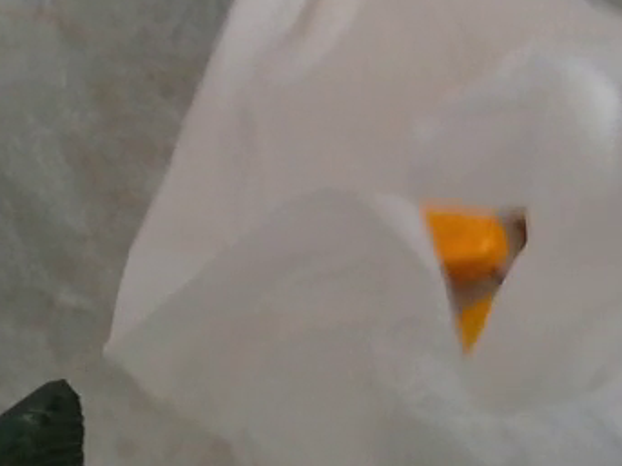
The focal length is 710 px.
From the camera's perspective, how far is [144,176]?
1.001 feet

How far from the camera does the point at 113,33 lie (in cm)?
33.6

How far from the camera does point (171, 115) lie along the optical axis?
1.068 feet

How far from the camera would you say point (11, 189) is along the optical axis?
0.930ft

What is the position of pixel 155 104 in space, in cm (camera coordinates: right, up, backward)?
(-7.2, 6.0, -32.5)

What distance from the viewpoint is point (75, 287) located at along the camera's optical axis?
27.4 cm

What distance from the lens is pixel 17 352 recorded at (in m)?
0.256

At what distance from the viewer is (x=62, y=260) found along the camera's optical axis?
277 mm

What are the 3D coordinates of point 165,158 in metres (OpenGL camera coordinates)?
(-0.064, 0.033, -0.314)

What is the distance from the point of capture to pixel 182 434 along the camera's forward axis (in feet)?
0.861

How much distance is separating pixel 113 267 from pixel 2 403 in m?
0.063

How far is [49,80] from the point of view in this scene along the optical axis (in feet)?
1.025

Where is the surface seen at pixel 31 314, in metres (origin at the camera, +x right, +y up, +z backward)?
(-0.102, -0.030, -0.264)
